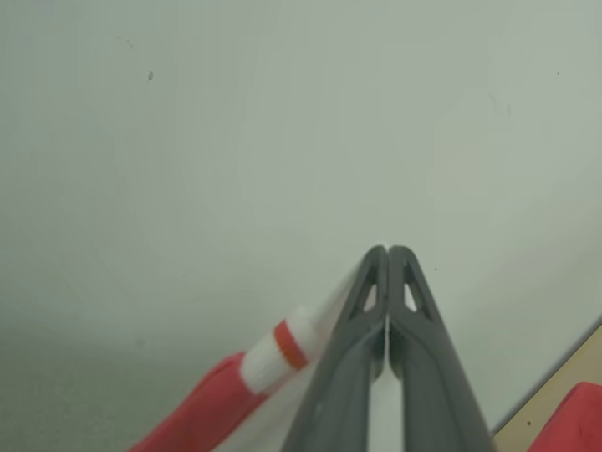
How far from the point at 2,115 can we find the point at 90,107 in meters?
0.081

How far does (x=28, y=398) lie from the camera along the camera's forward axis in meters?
0.368

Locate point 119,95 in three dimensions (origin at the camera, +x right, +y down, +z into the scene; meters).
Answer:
(-0.161, -0.118, 0.399)

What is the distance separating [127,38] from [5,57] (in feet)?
0.338

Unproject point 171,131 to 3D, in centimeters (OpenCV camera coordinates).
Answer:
(-11.6, -8.7, 40.0)

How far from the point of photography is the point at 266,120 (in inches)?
15.80

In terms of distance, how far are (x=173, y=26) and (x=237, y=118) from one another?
10.1 centimetres

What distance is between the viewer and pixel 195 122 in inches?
15.69

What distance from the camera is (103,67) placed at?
405 mm

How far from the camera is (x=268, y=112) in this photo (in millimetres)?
399

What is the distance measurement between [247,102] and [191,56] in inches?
2.49

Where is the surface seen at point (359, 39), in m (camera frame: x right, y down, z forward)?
(0.055, -0.180, 0.384)

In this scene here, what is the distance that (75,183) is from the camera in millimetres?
408

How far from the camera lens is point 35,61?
404mm

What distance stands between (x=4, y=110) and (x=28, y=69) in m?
0.042

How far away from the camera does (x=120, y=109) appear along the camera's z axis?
1.311 feet

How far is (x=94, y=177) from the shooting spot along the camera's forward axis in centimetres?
40.8

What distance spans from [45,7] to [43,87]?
6.9 cm
